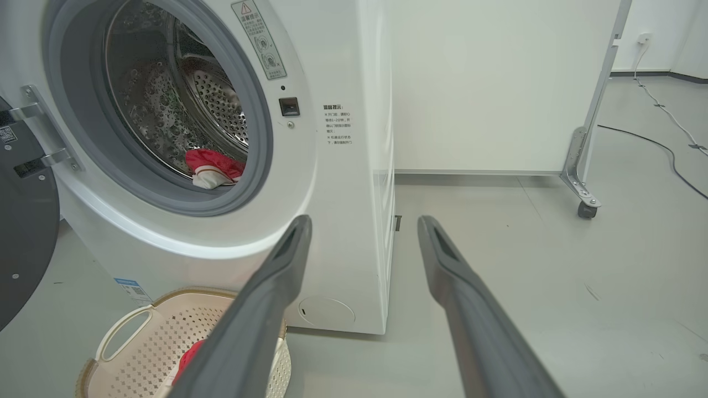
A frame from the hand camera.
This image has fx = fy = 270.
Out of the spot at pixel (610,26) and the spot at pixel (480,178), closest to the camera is the spot at pixel (610,26).
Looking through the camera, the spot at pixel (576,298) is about 0.595 m away.
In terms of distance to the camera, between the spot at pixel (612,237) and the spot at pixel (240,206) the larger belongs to the spot at pixel (612,237).
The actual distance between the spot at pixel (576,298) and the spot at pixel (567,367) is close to 0.186 m.
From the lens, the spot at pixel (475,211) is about 0.903 m away.
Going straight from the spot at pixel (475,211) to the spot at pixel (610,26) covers 0.601 m.
